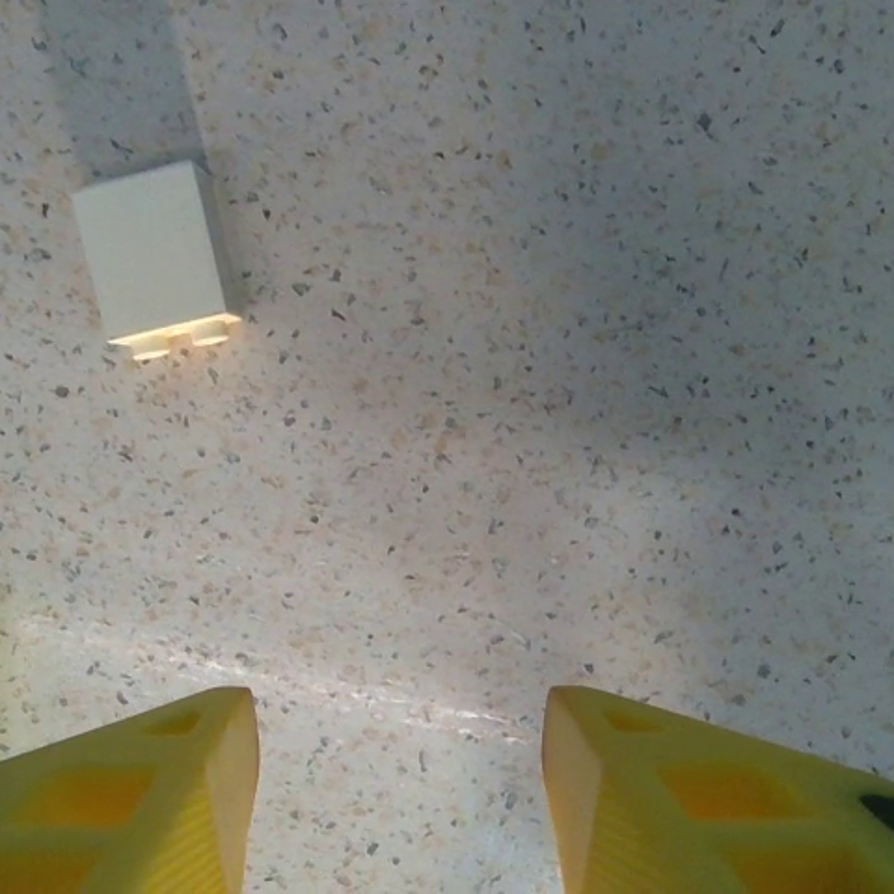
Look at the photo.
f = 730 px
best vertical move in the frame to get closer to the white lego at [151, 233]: up
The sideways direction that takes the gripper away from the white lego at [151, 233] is right.
